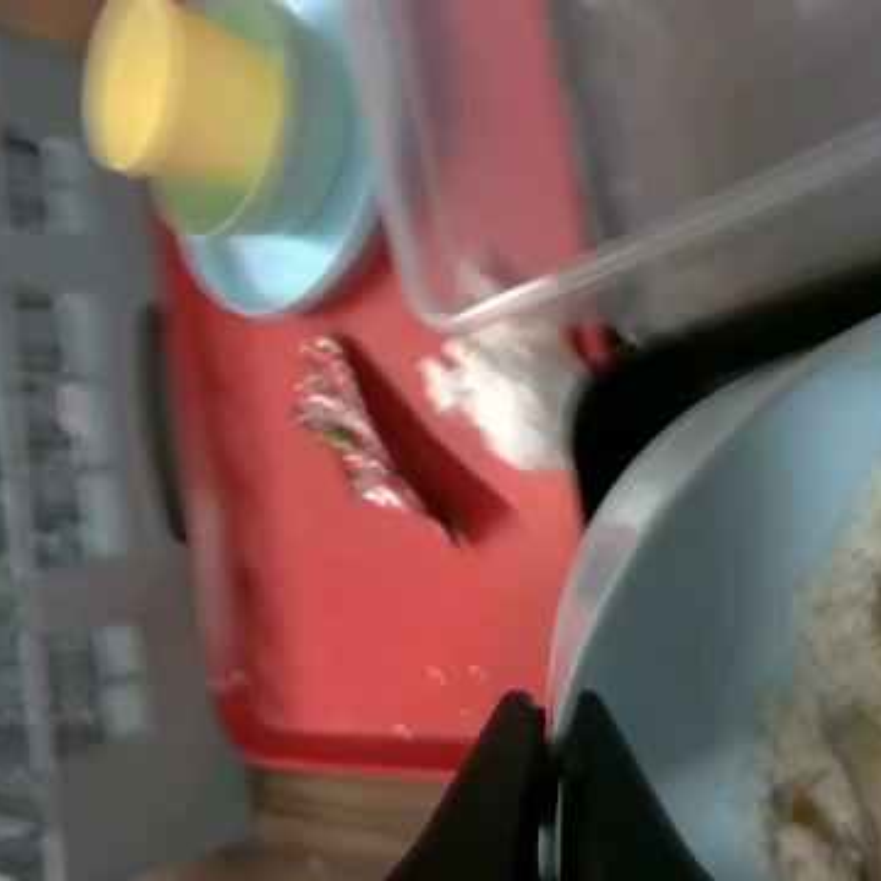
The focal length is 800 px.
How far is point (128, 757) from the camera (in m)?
0.408
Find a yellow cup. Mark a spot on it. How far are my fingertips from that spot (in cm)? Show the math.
Where the fingertips would meet: pixel (548, 729), depth ≈ 9.5 cm
Yellow cup: pixel (184, 86), depth ≈ 31.4 cm
Ahead = object depth - fingertip depth = 31.4 - 9.5 = 21.9 cm
Right of the fingertips ≈ -14.5 cm
Down from the fingertips ≈ -17.5 cm
Total distance = sqrt(ahead^2 + right^2 + down^2) = sqrt(21.9^2 + (-14.5)^2 + (-17.5)^2) = 31.6 cm
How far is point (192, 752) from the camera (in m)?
0.431
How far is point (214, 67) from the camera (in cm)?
32.0
